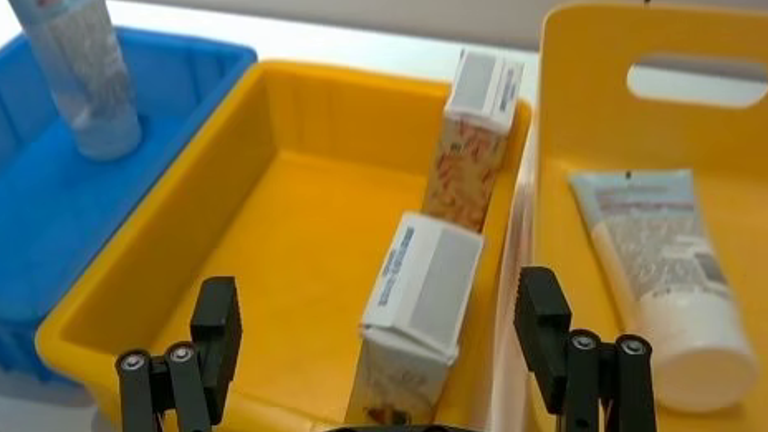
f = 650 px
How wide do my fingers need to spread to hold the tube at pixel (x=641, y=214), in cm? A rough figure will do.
I'd estimate 5 cm.
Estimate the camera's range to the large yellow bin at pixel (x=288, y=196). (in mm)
421 mm.
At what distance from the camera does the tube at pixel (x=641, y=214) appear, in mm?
I'd say 374 mm.
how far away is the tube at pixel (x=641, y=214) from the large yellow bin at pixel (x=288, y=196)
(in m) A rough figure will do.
roughly 0.21 m
